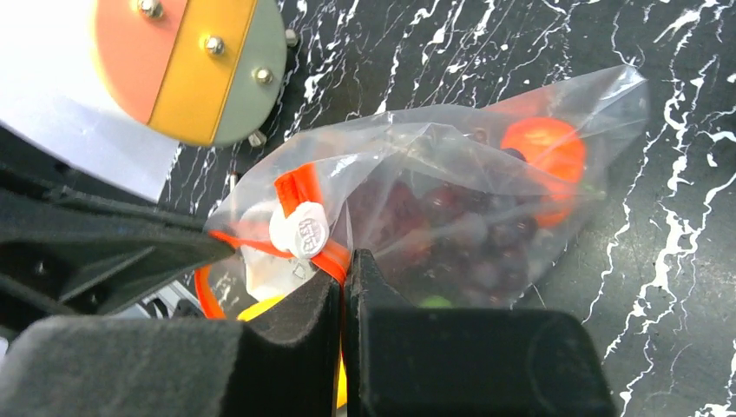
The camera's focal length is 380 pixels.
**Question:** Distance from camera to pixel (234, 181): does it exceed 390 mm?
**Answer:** Yes

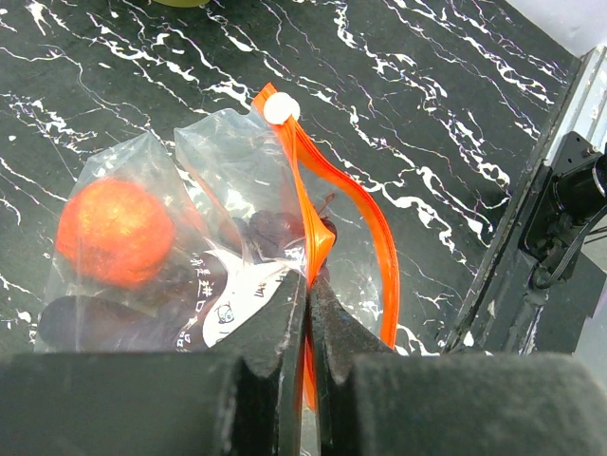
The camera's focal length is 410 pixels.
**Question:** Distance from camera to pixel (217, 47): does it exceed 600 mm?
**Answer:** No

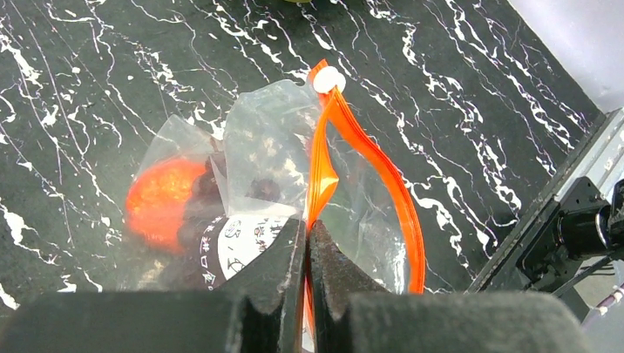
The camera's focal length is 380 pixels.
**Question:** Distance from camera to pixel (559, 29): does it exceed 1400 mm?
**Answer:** No

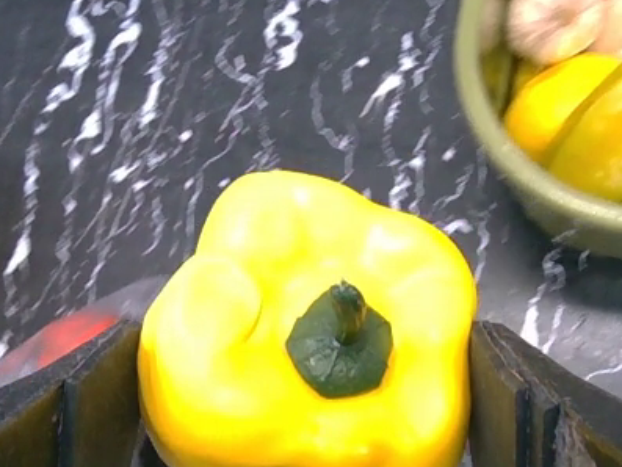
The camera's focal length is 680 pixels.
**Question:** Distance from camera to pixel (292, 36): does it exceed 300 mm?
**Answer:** Yes

